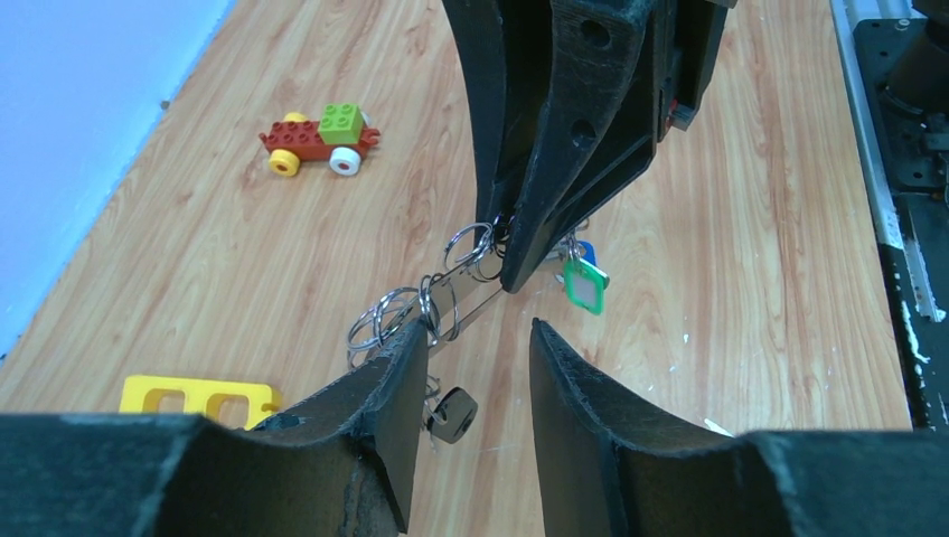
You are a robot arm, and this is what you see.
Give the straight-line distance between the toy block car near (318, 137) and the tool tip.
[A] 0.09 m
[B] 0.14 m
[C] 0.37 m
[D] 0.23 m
[C] 0.37 m
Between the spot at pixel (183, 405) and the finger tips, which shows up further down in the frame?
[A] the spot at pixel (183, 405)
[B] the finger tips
[A] the spot at pixel (183, 405)
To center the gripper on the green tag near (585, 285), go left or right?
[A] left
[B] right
[B] right
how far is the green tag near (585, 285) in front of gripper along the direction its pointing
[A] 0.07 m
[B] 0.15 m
[A] 0.07 m
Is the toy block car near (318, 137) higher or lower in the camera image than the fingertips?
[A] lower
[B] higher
[B] higher
